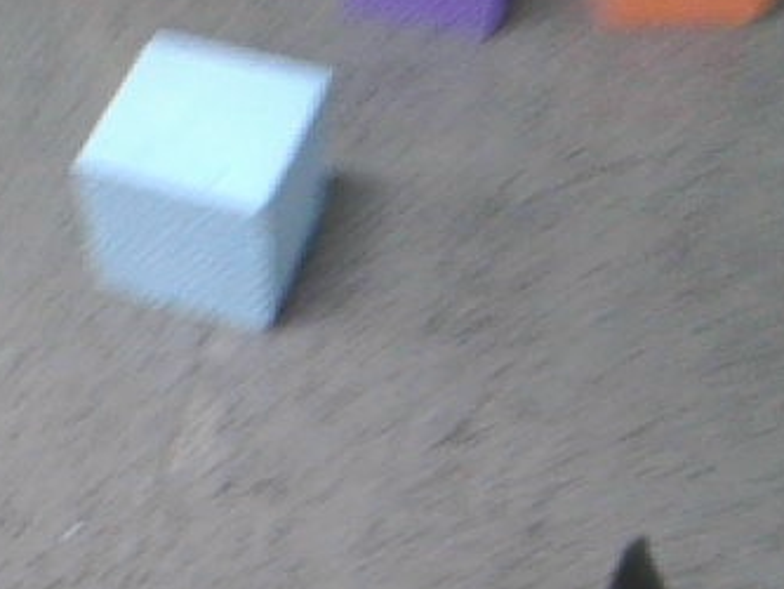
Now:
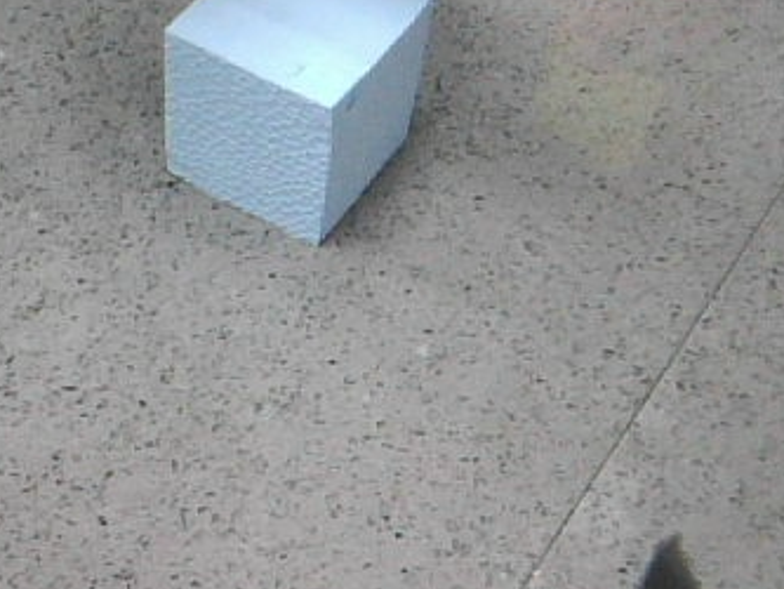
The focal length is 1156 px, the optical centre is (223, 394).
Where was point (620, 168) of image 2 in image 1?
hidden
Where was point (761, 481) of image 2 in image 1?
[320, 372]
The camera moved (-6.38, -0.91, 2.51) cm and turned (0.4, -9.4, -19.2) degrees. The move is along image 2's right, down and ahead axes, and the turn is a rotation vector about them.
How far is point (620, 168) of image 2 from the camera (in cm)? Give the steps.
In image 1: hidden, so can't triangulate
Depth ≈ 40.1 cm
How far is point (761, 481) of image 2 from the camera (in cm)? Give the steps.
In image 1: (320, 372)
Lens distortion: small
Without the rotation = (320, 372) rotated by (-0.4, 9.4, 19.2) degrees = (512, 446)
Shift in x = 512 - 761 = -249 px
Pixels from centre = 512 - 223 = 289 px
Depth = (focal length × move right - pixels from centre × move ahead) / shift = (1156 × (-6.38) - 289 × 2.51) / (-249) = (-7375.28 - 725.39) / (-249) = -8100.67 / (-249) = 32.5 cm
